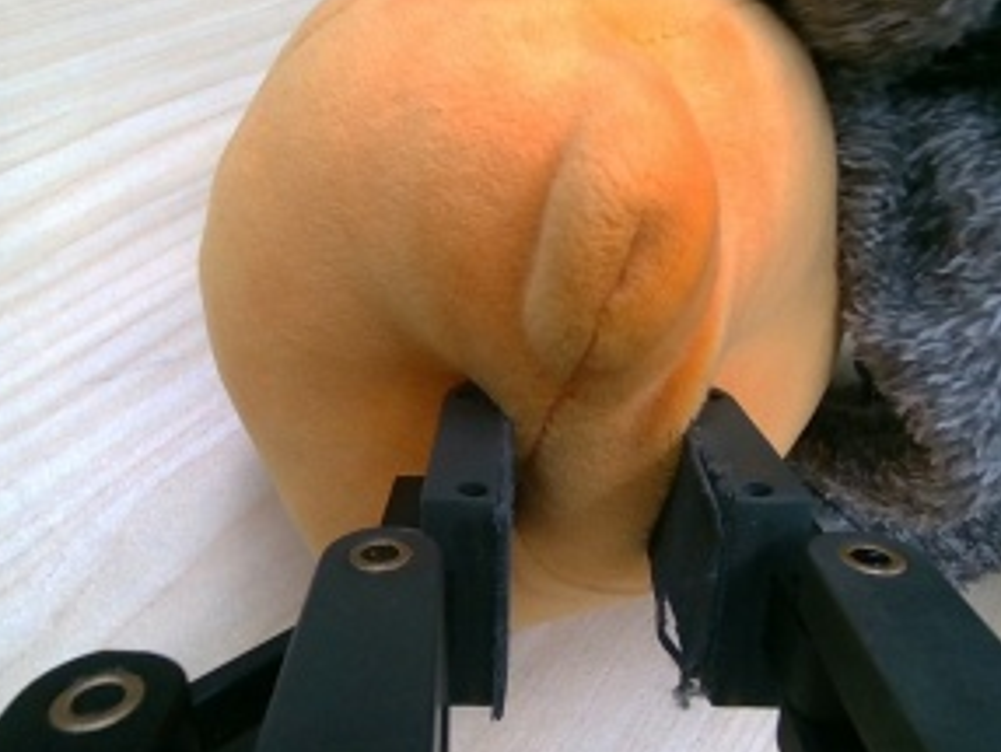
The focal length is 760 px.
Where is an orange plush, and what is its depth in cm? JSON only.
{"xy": [526, 204], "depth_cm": 7.7}
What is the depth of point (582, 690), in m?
0.160
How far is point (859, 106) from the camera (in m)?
0.124
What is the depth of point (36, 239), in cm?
18.3
